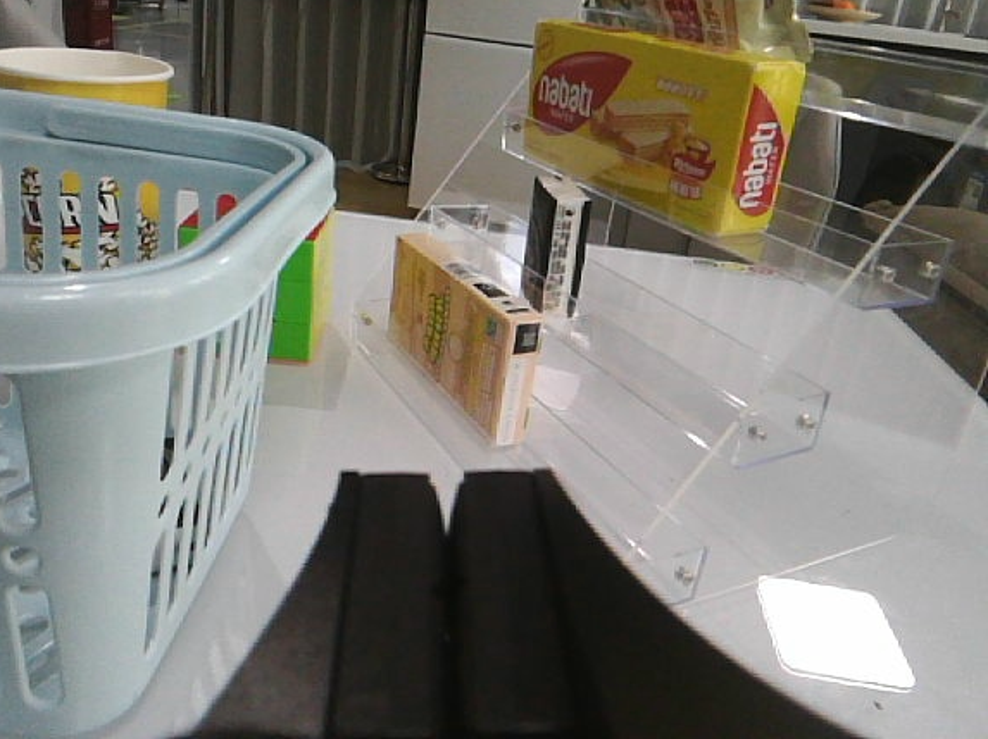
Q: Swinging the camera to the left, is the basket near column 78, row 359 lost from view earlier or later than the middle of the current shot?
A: later
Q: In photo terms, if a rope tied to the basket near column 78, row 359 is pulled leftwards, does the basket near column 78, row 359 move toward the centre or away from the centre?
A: away from the centre
